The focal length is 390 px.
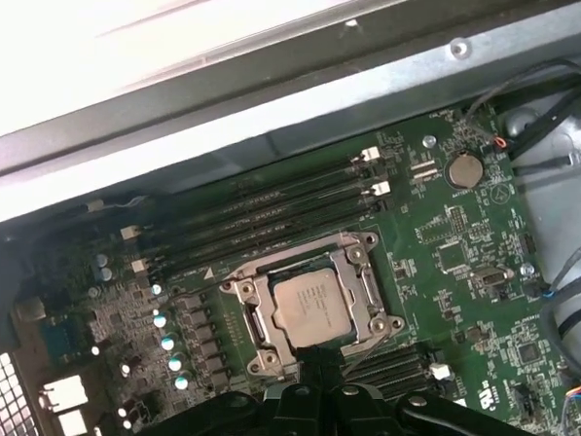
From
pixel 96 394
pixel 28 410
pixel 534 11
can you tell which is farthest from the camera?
pixel 96 394

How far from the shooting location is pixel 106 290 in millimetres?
249

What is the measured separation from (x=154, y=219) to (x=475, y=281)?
208 mm

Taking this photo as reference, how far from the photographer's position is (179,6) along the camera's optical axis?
25.6 cm

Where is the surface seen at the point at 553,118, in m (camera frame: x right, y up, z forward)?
(0.169, 0.064, 0.241)

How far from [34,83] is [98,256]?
0.128m

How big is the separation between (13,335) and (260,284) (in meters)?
0.142

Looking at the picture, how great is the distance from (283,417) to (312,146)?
6.51 inches

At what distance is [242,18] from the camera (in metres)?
0.256

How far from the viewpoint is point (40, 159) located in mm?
92

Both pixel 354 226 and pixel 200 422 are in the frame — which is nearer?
pixel 200 422

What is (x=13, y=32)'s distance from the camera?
0.834 ft

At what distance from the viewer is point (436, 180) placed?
23.9 centimetres

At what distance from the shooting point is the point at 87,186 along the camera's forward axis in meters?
0.093

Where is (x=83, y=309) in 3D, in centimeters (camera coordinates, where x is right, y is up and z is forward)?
(-13.4, -6.0, 25.0)

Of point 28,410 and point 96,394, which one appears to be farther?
point 96,394

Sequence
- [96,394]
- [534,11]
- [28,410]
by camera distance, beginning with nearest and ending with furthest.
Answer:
[534,11]
[28,410]
[96,394]

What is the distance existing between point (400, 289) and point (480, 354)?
0.222 feet

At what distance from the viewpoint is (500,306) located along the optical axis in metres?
0.242

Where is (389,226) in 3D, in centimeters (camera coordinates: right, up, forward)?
(6.3, -0.5, 24.1)

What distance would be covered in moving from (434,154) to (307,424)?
19.2 centimetres

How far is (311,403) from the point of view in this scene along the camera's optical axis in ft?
0.340

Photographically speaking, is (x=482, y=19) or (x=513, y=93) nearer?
(x=482, y=19)
